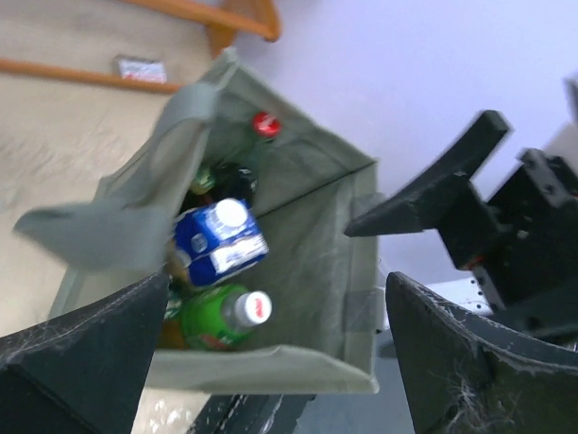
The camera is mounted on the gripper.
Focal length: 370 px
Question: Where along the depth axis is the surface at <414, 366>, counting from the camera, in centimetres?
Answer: 11.3

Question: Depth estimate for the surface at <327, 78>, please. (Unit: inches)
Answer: 28.2

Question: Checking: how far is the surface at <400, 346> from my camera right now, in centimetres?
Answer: 12.6

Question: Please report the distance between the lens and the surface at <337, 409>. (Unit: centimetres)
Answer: 65.7

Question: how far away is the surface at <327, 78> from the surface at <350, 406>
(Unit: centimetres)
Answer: 62.9

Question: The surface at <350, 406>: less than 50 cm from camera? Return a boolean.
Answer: false

